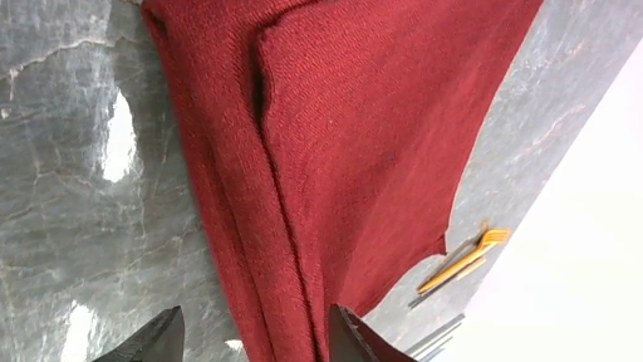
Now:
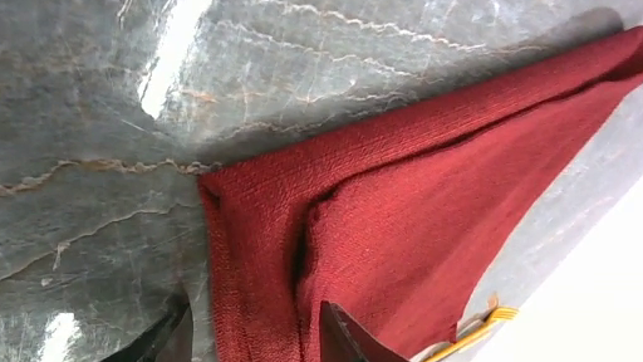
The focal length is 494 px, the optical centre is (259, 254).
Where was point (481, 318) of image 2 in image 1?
[474, 242]
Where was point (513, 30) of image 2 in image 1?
out of view
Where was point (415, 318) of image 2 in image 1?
[398, 221]
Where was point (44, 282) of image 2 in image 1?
[4, 113]
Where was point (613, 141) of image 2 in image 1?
[570, 32]
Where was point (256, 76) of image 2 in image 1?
out of view
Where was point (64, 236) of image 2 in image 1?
[15, 59]
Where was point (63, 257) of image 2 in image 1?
[18, 84]
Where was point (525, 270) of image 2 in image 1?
[508, 186]
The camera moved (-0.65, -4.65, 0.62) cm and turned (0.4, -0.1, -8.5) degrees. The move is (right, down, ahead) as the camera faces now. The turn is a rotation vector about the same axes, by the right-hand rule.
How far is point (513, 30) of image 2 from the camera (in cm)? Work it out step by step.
In image 1: out of view, so can't triangulate
Estimated depth ≈ 16.4 cm
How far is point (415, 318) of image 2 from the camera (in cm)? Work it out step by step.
In image 1: (398, 221)
Lens distortion: small
Corrected for the turn = (398, 221) rotated by (-0.4, 0.1, 8.5) degrees = (402, 245)
Disparity in y = 245 - 318 = -73 px
Pixels from centre = 245 - 254 = -9 px
Depth = (focal length · move down - pixels from centre · move ahead) / disparity = (494 · (-4.65) - (-9) · 0.62) / (-73) = (-2297.1 - (-5.58)) / (-73) = -2291.52 / (-73) = 31.4 cm
